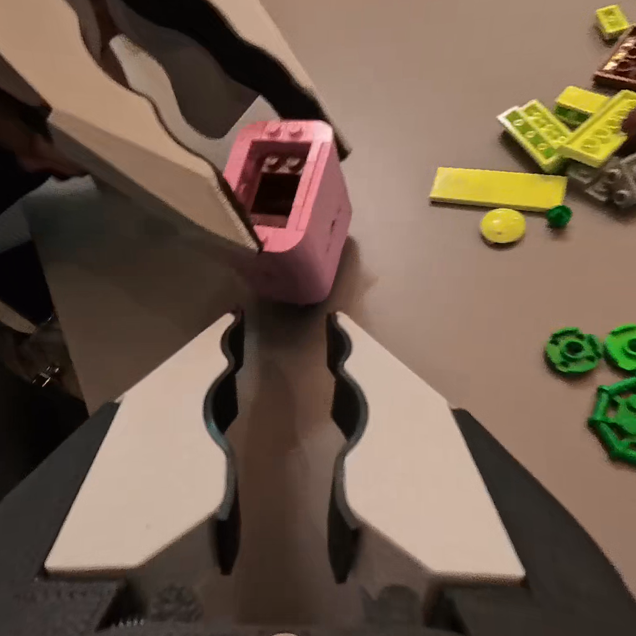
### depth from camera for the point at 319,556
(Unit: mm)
140

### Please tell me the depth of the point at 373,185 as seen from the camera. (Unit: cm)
20.6

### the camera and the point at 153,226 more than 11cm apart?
Yes.

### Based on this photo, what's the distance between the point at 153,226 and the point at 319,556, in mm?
171

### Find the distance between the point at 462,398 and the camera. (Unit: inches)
6.1

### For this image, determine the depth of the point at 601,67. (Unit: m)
0.201

